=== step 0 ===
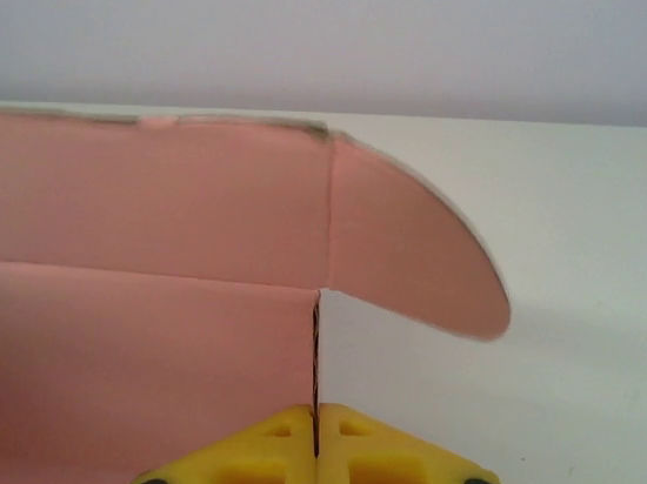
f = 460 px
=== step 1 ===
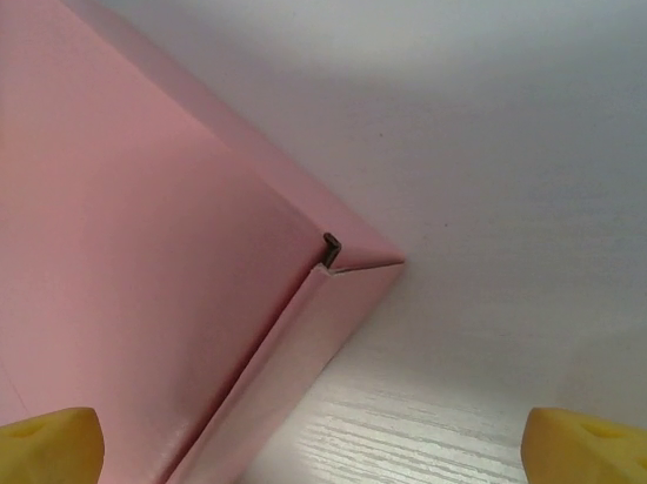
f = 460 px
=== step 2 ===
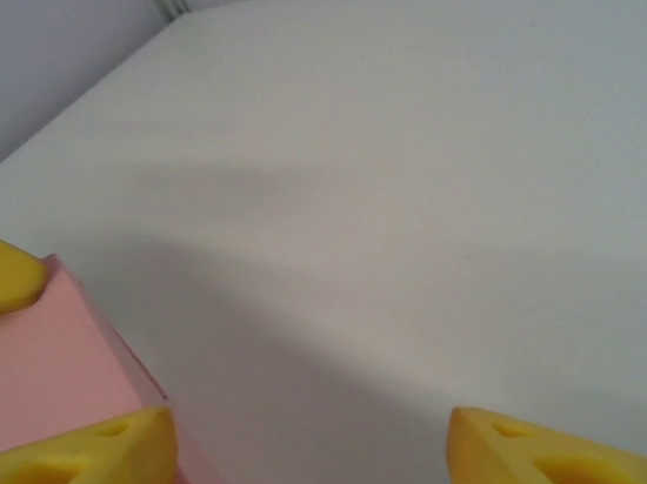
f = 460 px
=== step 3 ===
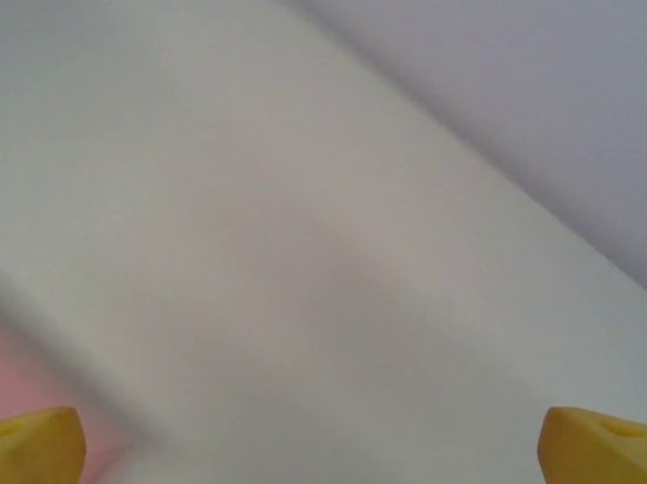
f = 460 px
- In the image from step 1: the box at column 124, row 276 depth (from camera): 11.7 centimetres
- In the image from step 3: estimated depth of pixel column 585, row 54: 42.7 centimetres
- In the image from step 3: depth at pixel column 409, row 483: 27.6 centimetres
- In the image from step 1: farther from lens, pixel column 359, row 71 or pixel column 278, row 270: Pixel column 359, row 71
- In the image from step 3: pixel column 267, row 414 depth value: 26.7 centimetres
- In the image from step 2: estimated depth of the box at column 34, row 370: 12.9 centimetres
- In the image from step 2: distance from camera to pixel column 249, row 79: 46.5 centimetres
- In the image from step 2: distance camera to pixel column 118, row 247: 34.1 centimetres
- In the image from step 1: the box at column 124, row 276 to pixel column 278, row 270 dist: 4.9 centimetres
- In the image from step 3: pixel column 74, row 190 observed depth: 29.8 centimetres
